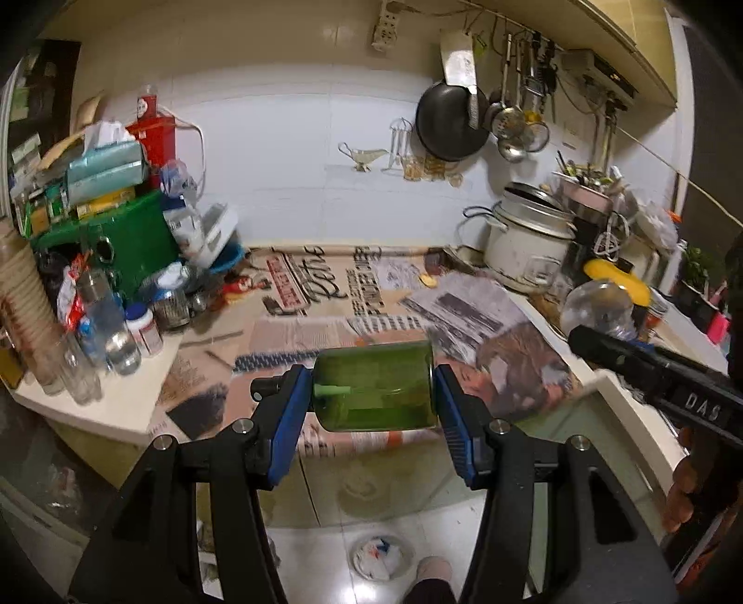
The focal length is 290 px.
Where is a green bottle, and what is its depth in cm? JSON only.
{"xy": [377, 386], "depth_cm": 10.9}
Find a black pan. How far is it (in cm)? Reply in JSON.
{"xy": [447, 137], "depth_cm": 61.9}
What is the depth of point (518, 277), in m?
0.698
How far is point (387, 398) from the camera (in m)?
0.107
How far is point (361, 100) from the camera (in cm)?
58.8
